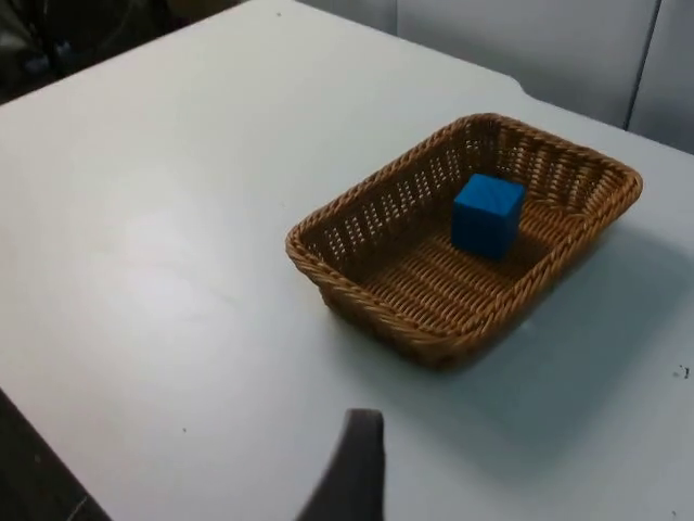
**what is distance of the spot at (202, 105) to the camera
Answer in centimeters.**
Approximately 87.1 centimeters.

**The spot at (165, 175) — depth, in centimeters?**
The spot at (165, 175) sits about 76.0 centimeters away.

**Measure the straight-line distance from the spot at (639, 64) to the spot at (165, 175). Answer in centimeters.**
About 57.3 centimeters apart.

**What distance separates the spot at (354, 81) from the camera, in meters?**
I'd estimate 0.900 meters.

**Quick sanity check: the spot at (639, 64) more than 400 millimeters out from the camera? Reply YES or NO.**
YES

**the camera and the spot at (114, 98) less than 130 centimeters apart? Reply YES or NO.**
YES

